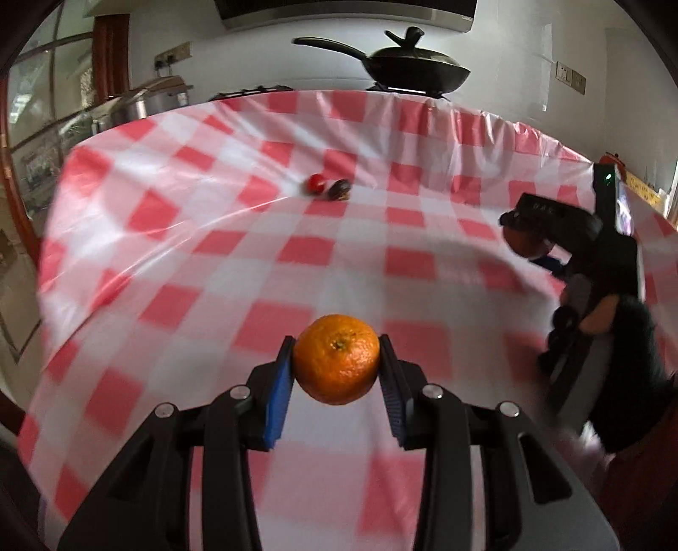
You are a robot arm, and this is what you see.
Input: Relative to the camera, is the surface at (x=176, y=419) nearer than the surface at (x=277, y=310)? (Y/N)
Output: Y
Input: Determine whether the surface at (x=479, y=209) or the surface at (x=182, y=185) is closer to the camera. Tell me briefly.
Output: the surface at (x=182, y=185)
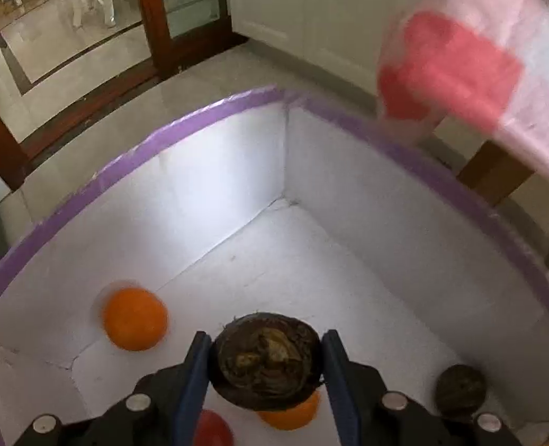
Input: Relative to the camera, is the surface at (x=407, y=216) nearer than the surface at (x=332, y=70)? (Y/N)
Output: Y
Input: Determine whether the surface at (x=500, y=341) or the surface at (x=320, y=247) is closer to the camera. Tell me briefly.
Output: the surface at (x=500, y=341)
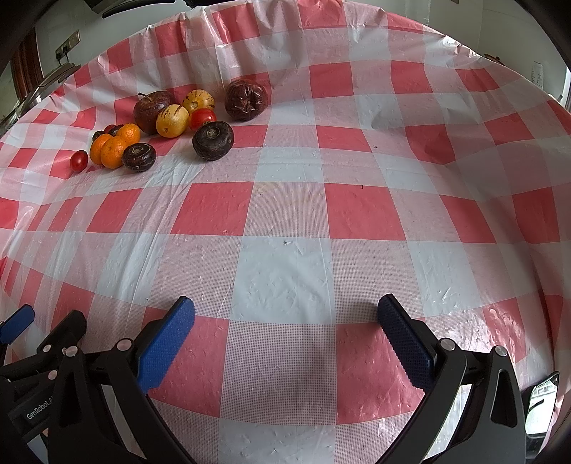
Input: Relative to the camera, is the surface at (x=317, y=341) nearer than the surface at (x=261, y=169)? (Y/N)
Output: Y
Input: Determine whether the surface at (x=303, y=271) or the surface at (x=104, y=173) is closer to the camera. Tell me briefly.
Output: the surface at (x=303, y=271)
